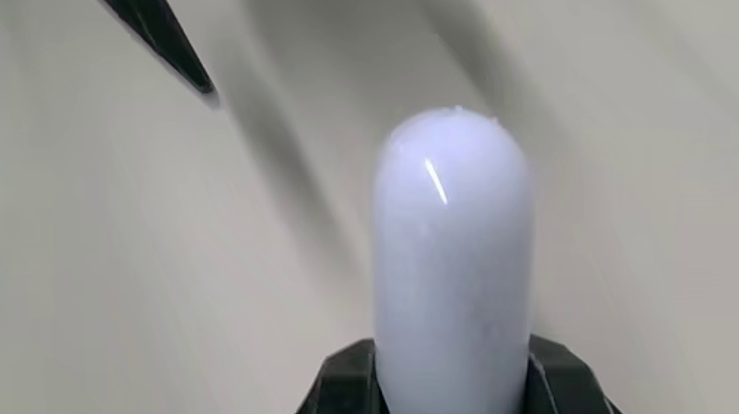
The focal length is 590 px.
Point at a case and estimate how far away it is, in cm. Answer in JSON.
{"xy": [450, 296], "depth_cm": 6.9}
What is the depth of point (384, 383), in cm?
7.7
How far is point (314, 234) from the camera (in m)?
0.208
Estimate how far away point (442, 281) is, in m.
0.069
